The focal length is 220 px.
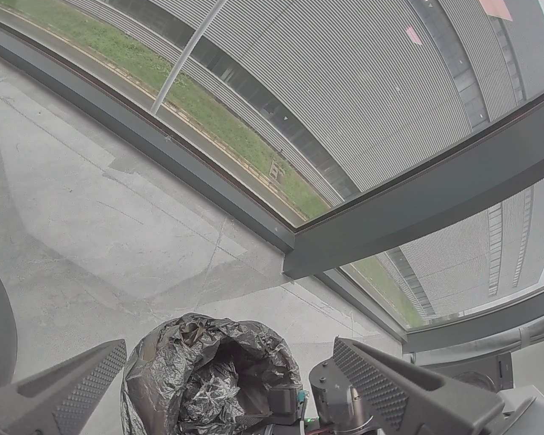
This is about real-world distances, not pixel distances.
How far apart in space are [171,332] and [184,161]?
18.13 inches

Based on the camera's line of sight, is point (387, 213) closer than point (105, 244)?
No

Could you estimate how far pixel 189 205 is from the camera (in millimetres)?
542

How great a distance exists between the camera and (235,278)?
1.818 ft

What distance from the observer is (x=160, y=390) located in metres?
0.15

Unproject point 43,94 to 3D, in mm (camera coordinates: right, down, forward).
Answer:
(-562, -340, 329)

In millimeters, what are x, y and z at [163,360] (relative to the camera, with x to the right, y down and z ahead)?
(-101, 140, 169)

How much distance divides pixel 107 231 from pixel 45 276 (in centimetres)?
14.8

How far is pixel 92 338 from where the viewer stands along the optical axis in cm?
25.9

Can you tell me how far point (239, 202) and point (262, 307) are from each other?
308mm

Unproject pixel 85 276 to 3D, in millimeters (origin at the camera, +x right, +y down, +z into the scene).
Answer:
(-330, 103, 293)

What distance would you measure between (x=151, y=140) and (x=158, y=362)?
514mm

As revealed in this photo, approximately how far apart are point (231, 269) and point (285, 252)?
0.25 metres

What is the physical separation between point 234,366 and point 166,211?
37.4 cm

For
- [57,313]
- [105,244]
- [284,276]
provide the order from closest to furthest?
[57,313]
[105,244]
[284,276]

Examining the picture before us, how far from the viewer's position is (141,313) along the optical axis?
1.130 ft

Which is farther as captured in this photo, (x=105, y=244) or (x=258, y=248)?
(x=258, y=248)

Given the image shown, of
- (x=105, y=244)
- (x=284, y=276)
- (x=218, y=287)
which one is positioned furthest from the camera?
(x=284, y=276)

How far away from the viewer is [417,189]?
0.53 meters

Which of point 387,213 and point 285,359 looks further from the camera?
point 387,213

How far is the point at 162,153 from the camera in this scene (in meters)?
0.50

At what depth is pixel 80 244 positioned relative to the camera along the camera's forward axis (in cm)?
30.8

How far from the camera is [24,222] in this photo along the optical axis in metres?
0.24
